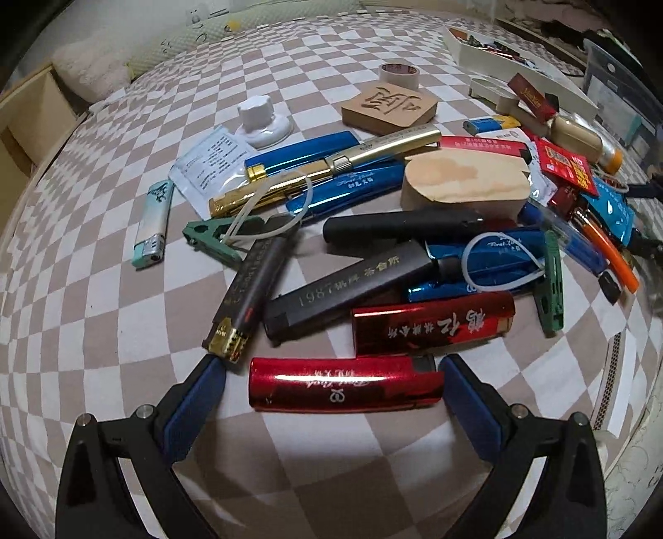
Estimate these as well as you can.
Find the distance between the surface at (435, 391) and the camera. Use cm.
9.0 cm
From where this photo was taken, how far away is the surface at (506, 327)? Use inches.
3.9 in
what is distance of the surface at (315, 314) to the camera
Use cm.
10.5 cm
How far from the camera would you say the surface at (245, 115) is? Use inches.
6.4 in
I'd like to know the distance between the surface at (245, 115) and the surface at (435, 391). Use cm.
22.1 cm
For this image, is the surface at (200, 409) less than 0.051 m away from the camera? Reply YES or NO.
NO
